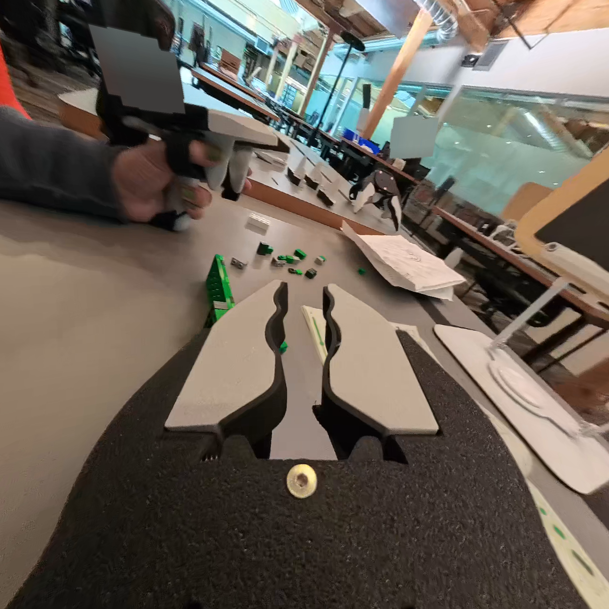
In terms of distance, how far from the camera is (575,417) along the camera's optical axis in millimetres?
370

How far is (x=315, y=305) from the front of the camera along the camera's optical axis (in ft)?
0.985

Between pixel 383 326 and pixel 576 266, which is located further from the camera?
pixel 576 266

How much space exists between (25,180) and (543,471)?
0.548m

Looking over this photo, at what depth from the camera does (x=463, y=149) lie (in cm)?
441.3

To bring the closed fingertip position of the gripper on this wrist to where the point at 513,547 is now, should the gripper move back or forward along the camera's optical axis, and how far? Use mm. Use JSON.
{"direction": "back", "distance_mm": 99}

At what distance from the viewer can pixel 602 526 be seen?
0.748 ft

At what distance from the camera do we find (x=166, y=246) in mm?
259

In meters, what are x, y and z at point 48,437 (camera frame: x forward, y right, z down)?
(0.117, -0.117, 0.061)

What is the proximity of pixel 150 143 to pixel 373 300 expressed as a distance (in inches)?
12.36

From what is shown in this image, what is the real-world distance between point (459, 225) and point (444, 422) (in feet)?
6.614

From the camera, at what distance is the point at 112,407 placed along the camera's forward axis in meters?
0.136

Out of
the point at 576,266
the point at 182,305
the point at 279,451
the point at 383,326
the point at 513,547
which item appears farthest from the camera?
the point at 576,266

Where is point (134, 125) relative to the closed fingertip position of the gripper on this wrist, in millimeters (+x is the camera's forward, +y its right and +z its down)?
(85, -152, -150)

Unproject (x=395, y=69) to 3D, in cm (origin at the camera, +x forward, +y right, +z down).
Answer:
(414.0, 147.8, -380.6)

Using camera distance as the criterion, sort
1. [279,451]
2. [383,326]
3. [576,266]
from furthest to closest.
[576,266] → [279,451] → [383,326]

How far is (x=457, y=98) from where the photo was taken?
183.55 inches

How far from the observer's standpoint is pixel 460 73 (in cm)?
459.7

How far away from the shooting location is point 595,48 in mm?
3016

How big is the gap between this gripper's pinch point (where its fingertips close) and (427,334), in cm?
29.2

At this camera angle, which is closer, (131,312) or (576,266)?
(131,312)

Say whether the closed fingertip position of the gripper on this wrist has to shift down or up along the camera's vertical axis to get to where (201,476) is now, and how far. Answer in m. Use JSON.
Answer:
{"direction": "down", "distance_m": 0.043}

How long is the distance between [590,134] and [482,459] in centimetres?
491.9

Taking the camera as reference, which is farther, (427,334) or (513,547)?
(427,334)

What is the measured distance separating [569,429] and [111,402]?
19.15 inches

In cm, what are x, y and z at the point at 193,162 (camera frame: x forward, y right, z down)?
(22.4, -9.7, -12.4)

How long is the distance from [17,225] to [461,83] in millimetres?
6591
